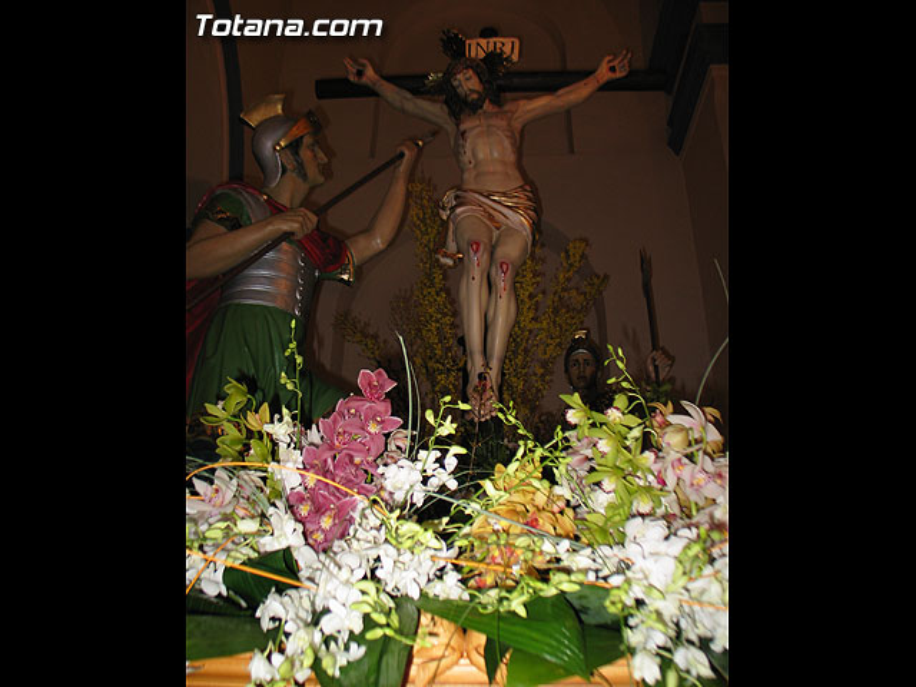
<question>So which is larger, the crucified christ statue at (487, 195) or else the cross beam at (504, 83)?</question>
<answer>The cross beam</answer>
<question>Which one is more in the foreground, the cross beam at (504, 83) or the crucified christ statue at (487, 195)?</question>
<answer>The crucified christ statue</answer>
<question>how far away is the spear shaft at (317, 212) from the camera in this shot</question>
<answer>3.05 m</answer>
